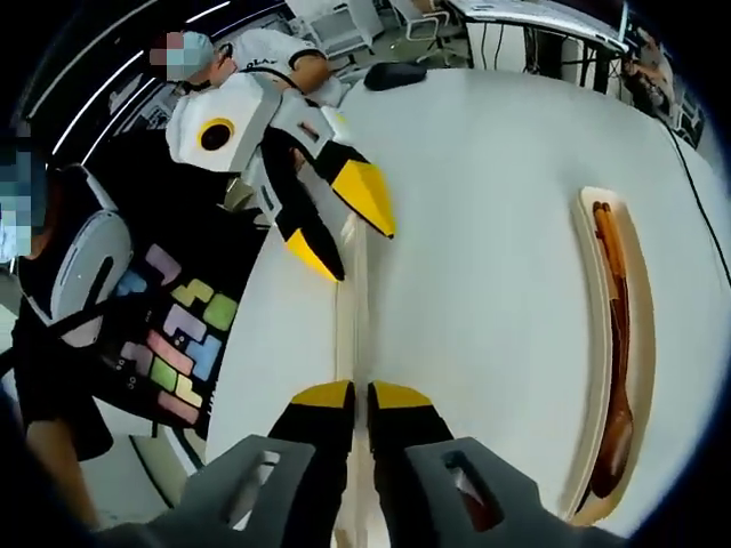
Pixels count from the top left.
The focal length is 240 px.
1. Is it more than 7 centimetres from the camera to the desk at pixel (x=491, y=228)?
Yes
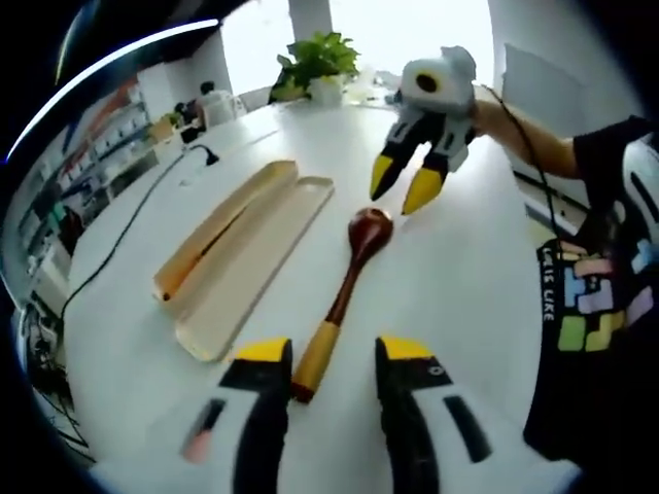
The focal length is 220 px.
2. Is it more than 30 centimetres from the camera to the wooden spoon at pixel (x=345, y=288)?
No
